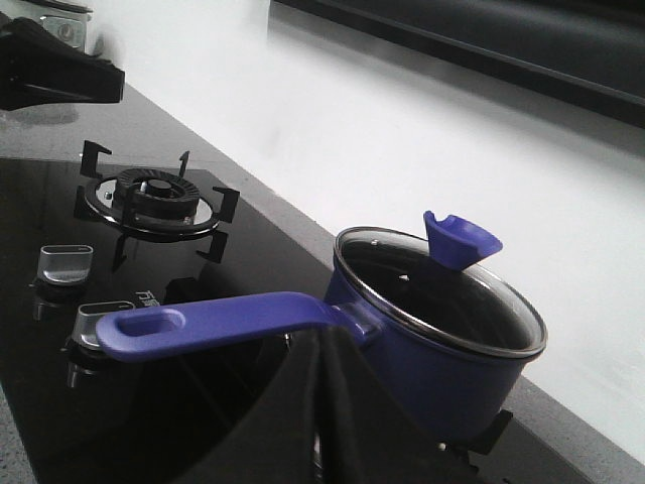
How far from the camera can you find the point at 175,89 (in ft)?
3.501

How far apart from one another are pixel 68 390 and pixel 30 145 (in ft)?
1.639

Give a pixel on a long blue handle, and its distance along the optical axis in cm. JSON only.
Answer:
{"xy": [216, 323], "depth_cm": 23.4}

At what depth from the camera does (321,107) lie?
30.69 inches

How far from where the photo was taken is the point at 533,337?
35.8cm

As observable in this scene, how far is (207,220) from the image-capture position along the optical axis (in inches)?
25.54

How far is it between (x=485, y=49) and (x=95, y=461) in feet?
1.542

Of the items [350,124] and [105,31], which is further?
[105,31]

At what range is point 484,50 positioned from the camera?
18.95 inches

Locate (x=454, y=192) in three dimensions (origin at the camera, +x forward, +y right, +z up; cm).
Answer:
(64.1, 16.6, 5.1)

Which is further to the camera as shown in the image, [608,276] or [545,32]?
[608,276]

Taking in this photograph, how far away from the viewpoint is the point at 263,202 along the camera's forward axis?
2.651 ft

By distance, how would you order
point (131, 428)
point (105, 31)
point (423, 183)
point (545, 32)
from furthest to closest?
point (105, 31) > point (423, 183) > point (545, 32) > point (131, 428)

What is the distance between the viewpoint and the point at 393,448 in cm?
6.8

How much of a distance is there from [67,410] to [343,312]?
0.655ft

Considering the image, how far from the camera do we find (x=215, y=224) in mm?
654

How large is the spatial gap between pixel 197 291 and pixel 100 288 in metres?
0.091

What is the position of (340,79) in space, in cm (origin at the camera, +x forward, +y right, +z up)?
(75.0, 2.1, 23.1)
